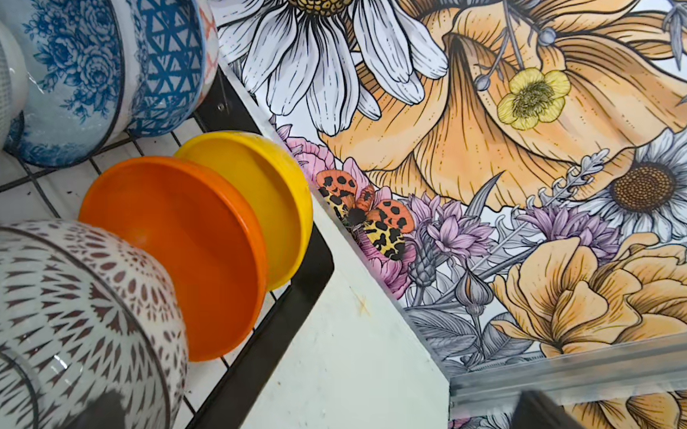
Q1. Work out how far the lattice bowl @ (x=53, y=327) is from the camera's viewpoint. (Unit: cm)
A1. 21

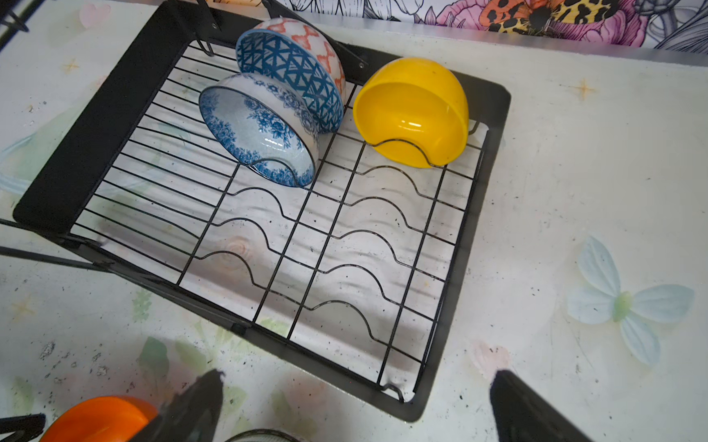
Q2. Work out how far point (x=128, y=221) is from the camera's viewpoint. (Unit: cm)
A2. 33

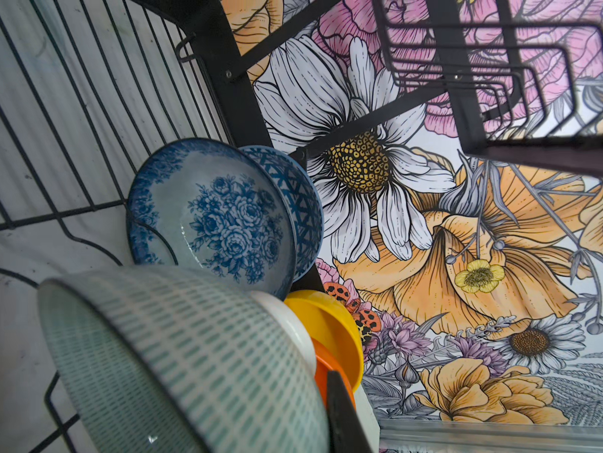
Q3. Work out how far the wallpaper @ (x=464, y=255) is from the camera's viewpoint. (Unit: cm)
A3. 38

